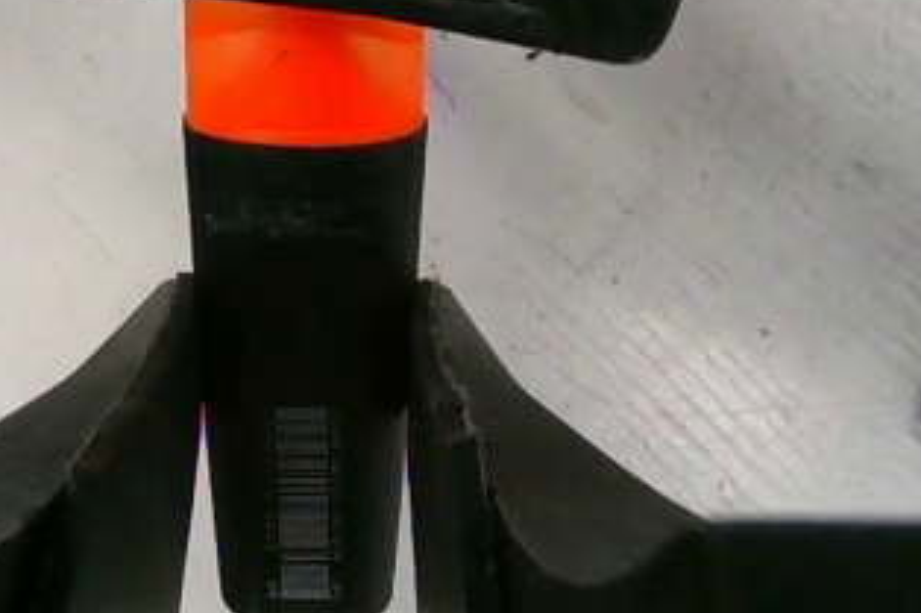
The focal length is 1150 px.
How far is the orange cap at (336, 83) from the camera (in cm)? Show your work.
True size: about 2.7 cm
Endpoints: (185, 67), (427, 94)
Size in pixels = sqrt((427 - 185)^2 + (94 - 67)^2) = 244 px
Depth = focal length * true size / size in pixels = 1150 * 2.7 / 244 = 12.7 cm
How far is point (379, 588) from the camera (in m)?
0.15
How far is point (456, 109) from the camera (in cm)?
26.8
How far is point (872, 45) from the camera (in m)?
0.23
